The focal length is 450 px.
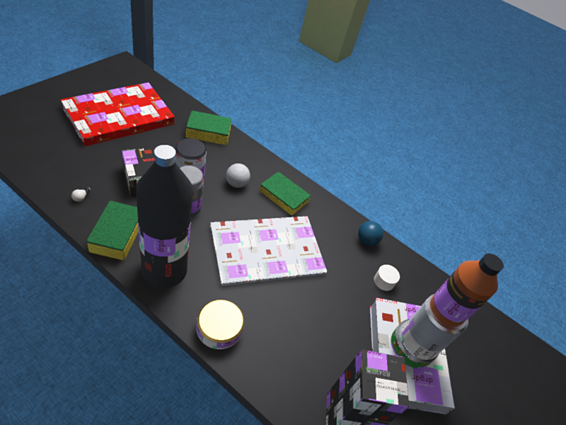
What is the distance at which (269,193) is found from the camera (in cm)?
105.7

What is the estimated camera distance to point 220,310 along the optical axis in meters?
0.81

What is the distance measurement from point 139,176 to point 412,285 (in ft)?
2.09

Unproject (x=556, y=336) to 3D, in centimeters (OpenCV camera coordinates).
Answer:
(115.0, 51.9, 188.5)

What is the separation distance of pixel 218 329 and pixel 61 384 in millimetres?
885

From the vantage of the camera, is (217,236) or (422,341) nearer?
(422,341)

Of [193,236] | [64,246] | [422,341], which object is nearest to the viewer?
[422,341]

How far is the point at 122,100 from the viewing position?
1.16m

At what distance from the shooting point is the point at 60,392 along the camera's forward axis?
1369 mm

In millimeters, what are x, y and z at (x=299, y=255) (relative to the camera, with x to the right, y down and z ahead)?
(36, 92, 963)

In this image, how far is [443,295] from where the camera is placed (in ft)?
2.29

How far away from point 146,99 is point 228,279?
0.57 metres

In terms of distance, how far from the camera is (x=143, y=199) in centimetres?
68.8

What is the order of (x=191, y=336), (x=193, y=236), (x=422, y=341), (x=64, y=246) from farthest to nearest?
(x=64, y=246) > (x=193, y=236) > (x=191, y=336) > (x=422, y=341)

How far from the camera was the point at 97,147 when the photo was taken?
1066mm

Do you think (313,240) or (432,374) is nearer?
(432,374)

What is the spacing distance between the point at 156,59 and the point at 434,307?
7.806ft

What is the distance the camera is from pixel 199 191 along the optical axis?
932mm

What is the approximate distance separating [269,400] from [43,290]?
1.15 meters

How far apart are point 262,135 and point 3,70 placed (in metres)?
1.36

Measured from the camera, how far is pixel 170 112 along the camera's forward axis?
116.1 centimetres

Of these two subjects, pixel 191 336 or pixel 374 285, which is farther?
pixel 374 285

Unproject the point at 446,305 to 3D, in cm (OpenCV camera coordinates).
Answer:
(25.3, 14.5, 69.6)
